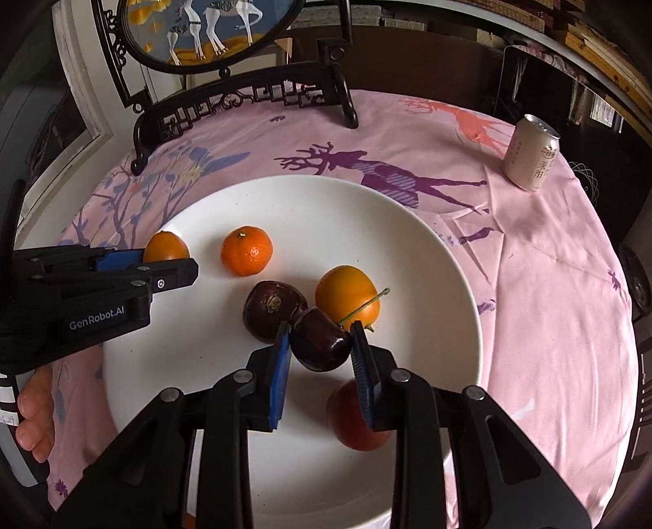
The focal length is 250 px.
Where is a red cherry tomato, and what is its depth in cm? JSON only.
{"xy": [347, 423], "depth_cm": 10.1}
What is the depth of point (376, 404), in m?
0.071
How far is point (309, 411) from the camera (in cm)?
12.9
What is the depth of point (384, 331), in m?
0.153
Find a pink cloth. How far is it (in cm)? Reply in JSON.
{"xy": [537, 259], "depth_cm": 16.9}
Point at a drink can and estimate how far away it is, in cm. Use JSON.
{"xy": [526, 160], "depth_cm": 20.5}
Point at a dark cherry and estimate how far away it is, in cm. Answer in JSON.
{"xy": [320, 344], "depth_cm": 10.5}
